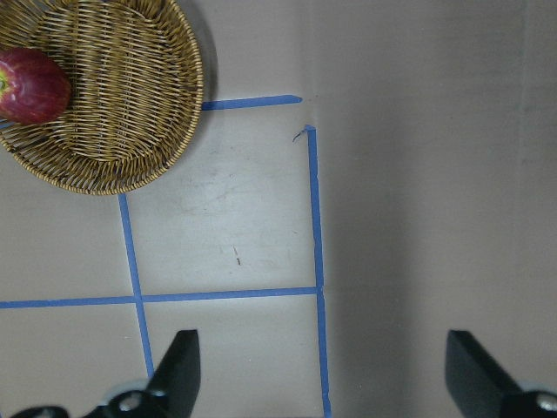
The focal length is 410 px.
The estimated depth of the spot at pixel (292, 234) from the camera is 504 mm.
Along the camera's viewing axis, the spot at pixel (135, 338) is 551 mm out.
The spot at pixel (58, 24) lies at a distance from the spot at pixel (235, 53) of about 199 mm.
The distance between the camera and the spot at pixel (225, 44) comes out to 453 mm.
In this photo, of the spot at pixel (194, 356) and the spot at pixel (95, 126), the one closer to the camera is the spot at pixel (194, 356).
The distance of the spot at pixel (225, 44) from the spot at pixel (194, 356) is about 392 mm.
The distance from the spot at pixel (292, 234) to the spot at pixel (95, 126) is 267 mm.
